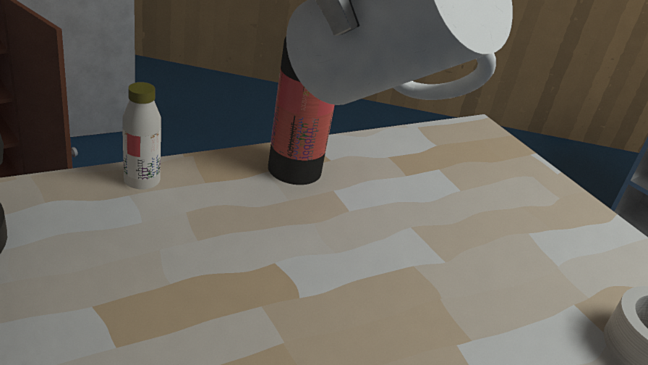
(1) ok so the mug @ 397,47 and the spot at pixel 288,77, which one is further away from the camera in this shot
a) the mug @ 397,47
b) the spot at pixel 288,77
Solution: b
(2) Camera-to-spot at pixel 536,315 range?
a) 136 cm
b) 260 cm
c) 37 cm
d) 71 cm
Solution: d
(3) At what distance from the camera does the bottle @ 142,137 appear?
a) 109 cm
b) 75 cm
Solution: b
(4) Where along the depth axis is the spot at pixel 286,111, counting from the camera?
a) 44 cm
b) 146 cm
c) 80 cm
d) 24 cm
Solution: c
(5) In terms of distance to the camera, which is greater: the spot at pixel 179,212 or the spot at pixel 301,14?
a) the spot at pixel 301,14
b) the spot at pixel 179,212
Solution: b
